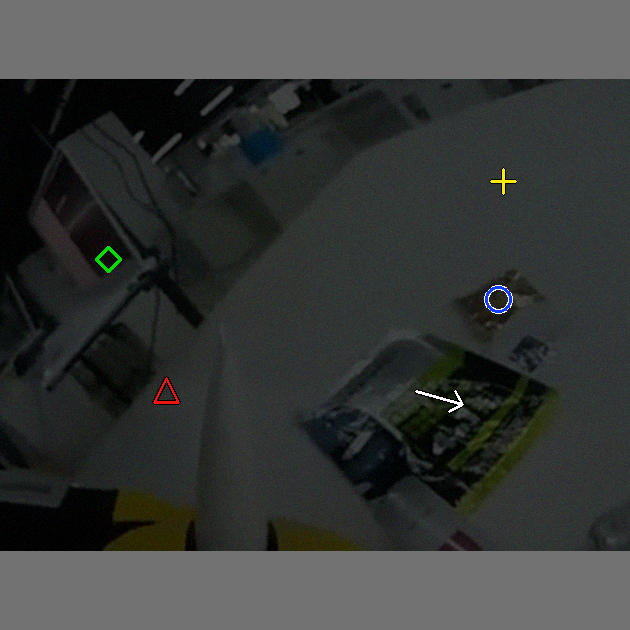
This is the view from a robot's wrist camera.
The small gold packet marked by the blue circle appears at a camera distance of 279 mm.
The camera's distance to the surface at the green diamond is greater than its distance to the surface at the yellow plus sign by 159 mm.
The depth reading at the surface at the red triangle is 488 mm.
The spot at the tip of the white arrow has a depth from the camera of 221 mm.
